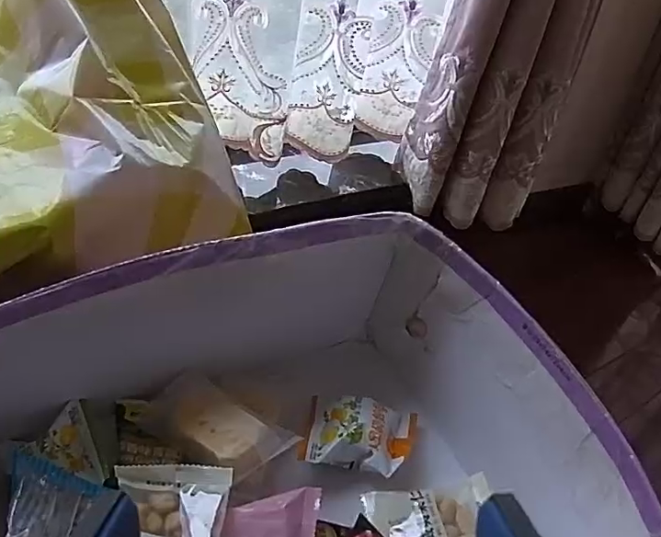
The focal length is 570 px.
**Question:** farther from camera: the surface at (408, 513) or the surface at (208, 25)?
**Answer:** surface at (208, 25)

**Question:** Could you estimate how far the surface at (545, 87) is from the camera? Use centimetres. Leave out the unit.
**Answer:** 101.5

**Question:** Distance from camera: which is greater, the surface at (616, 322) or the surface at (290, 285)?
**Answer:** surface at (616, 322)

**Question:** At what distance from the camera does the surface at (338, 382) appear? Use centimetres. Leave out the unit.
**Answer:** 38.2

